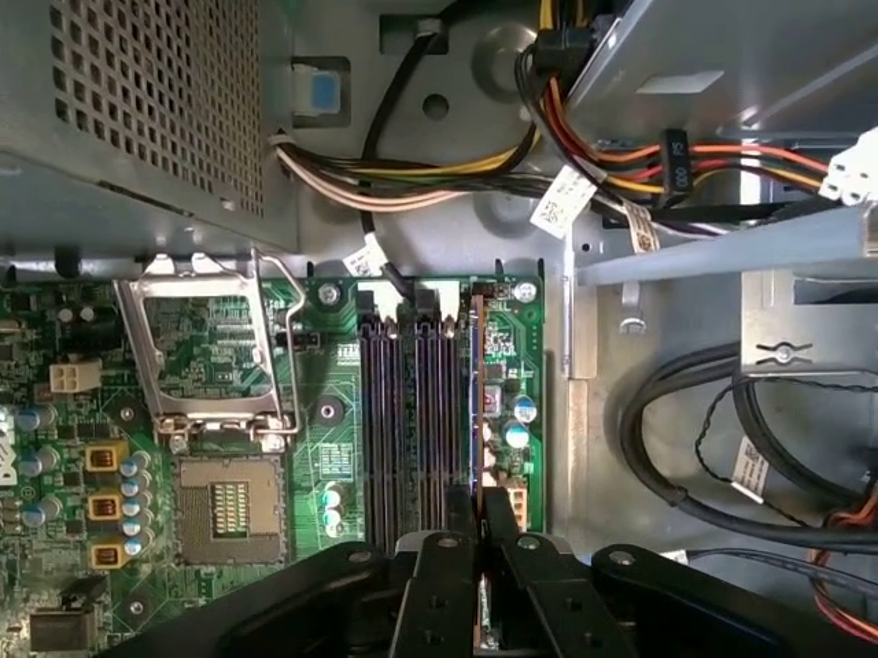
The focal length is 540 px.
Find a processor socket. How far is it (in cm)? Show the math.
Location: (227, 507)
Opposite edges: (178, 511), (285, 508)
Apparent span = √((285 - 178)² + (511 - 508)²) = 107 px
Actual span ≈ 4.0 cm
Depth = focal length · actual span / apparent span = 540 · 4.0 / 107 = 20.2 cm
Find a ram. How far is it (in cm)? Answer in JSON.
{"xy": [479, 398], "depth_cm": 19.5}
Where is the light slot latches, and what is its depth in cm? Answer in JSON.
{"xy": [441, 291], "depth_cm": 18.1}
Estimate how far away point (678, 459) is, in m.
0.218
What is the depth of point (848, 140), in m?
0.184
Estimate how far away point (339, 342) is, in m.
0.199
